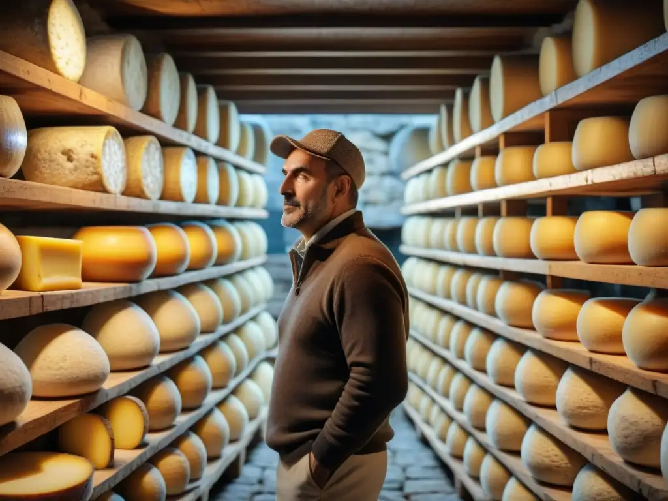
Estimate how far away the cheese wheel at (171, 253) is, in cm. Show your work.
Edge pixels: (168, 223), (168, 276)
Actual size ≈ 24.0 cm
Apparent size = 276 - 223 = 53 px
Focal length ≈ 680 px
Distance = focal length * actual size / apparent size = 680 * 24.0 / 53 = 307.9 cm
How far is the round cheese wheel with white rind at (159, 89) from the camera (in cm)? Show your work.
Edge pixels: (165, 53), (160, 120)
Actual size ≈ 30.7 cm
Apparent size = sqrt((165 - 160)^2 + (120 - 53)^2) = 67 px
Distance = focal length * actual size / apparent size = 680 * 30.7 / 67 = 311.6 cm
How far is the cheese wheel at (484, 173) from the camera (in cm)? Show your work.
Edge pixels: (482, 155), (482, 189)
Actual size ≈ 18.2 cm
Apparent size = 189 - 155 = 34 px
Distance = focal length * actual size / apparent size = 680 * 18.2 / 34 = 364.0 cm
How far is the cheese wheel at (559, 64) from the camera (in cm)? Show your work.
Edge pixels: (548, 36), (555, 90)
Actual size ≈ 22.3 cm
Apparent size = sqrt((555 - 548)^2 + (90 - 36)^2) = 54 px
Distance = focal length * actual size / apparent size = 680 * 22.3 / 54 = 280.8 cm
